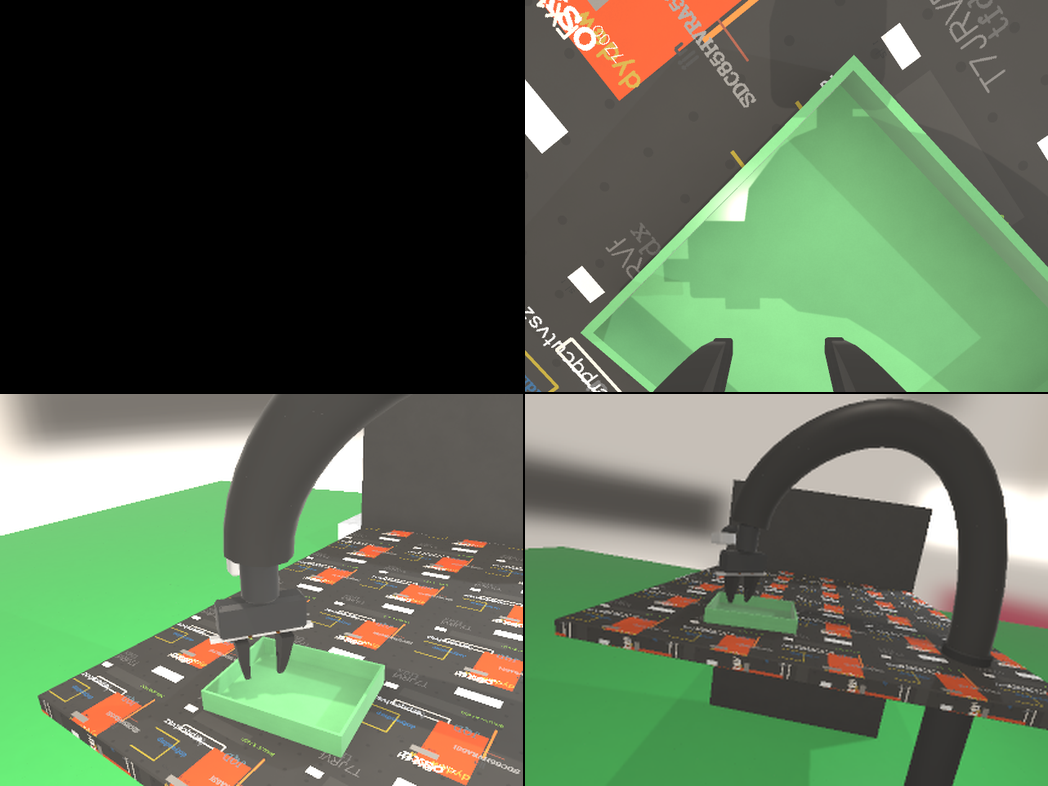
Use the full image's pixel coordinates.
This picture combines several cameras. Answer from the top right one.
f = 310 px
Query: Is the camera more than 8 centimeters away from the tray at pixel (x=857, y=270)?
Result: yep
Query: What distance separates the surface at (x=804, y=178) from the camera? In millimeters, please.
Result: Close to 141 millimeters.
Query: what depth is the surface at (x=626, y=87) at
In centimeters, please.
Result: 13.7 centimeters, roughly.
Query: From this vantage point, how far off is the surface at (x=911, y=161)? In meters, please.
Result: Roughly 0.141 meters from the viewpoint.
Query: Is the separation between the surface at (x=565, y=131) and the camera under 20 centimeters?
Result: yep
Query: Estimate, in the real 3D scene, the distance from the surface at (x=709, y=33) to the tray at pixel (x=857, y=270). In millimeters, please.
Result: I'd say 126 millimeters.
